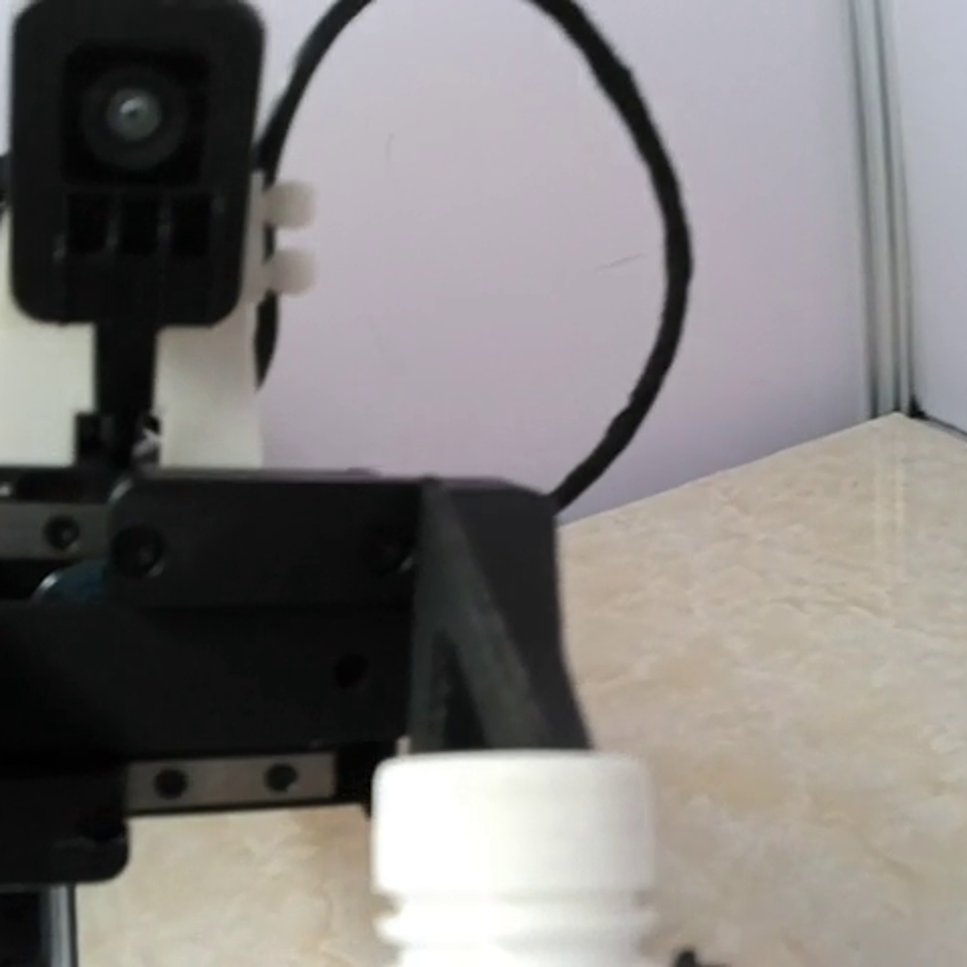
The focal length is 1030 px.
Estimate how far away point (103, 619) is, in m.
0.154
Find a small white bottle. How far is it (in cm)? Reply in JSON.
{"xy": [516, 857], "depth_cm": 7.8}
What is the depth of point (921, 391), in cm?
89.0
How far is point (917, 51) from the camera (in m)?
0.754
